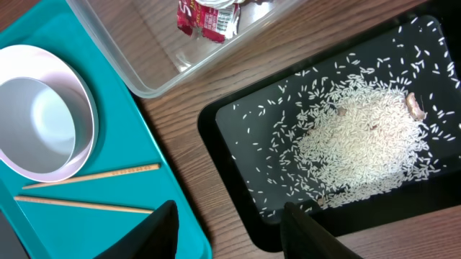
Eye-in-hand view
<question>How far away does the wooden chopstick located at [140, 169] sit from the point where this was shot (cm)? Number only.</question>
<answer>32.1</answer>
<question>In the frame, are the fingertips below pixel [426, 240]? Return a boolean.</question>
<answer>False</answer>
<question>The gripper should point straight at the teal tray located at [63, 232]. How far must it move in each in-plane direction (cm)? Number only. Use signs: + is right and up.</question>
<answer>-26.9, -23.8</answer>
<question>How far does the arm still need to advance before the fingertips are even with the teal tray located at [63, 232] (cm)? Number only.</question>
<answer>19.7</answer>
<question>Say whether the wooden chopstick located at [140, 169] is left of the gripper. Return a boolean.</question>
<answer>True</answer>
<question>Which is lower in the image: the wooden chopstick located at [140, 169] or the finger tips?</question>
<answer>The finger tips</answer>
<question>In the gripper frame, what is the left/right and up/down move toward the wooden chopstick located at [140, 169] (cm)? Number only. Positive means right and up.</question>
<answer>-12.3, -11.4</answer>
